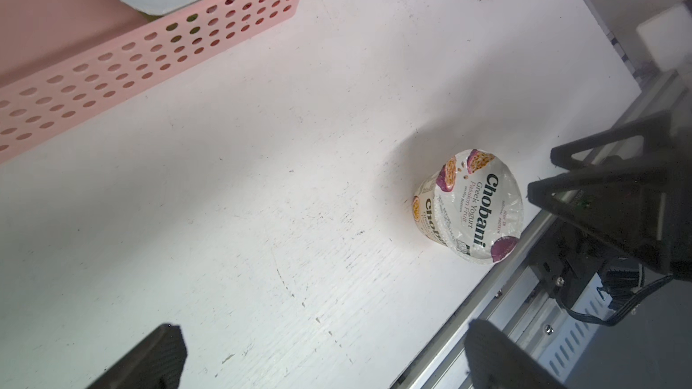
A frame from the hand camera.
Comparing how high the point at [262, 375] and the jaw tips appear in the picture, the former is lower.
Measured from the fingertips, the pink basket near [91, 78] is 21.3 cm away.
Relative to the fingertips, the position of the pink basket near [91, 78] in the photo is higher.
